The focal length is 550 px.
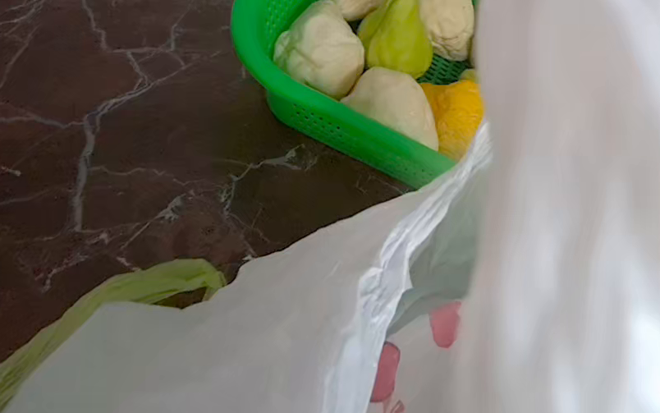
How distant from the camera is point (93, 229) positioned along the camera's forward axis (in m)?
0.443

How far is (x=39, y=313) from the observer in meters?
0.421

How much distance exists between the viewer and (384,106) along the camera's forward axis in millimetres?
455

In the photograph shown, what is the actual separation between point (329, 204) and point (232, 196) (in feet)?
0.239

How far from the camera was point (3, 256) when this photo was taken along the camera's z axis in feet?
1.408

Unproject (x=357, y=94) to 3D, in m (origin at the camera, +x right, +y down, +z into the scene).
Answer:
(0.023, -0.086, 0.458)

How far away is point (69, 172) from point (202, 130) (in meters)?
0.088

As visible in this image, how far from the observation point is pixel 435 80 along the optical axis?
551mm

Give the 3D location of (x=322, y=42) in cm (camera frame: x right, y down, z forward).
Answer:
(-0.6, -12.6, 46.1)

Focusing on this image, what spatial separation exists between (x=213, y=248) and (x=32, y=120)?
0.151 metres

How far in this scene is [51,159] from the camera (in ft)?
1.499

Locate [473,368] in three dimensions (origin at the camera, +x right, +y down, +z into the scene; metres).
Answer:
(0.019, 0.020, 0.076)

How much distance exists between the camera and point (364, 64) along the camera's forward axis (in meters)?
0.493

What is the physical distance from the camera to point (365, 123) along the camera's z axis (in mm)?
423

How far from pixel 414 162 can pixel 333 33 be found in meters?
0.124

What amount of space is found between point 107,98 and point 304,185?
0.157m

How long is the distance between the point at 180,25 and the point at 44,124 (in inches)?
4.87

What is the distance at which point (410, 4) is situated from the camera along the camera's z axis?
1.570ft
